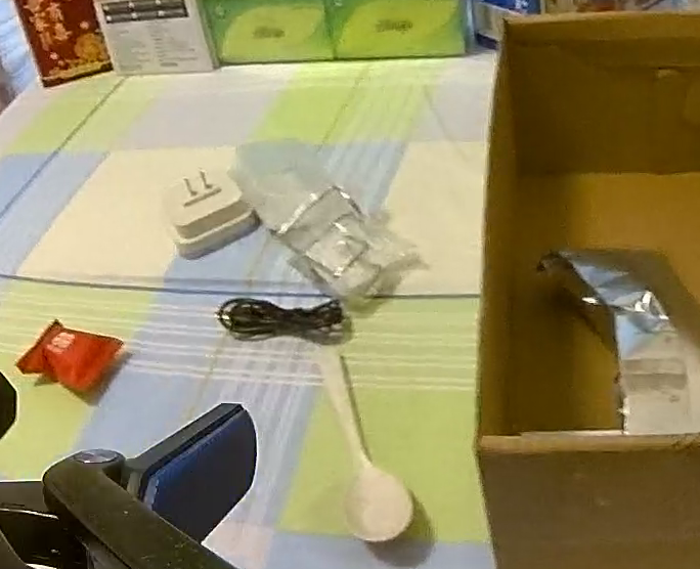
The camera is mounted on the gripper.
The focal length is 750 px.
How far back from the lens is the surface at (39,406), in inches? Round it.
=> 19 inches.
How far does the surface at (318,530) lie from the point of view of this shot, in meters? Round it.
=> 0.38 meters.
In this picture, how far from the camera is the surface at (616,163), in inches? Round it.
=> 21 inches.
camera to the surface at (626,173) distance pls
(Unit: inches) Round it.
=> 21 inches.
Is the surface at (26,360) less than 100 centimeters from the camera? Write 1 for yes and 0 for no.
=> 1
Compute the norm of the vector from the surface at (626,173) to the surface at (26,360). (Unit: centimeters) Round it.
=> 45 centimeters.
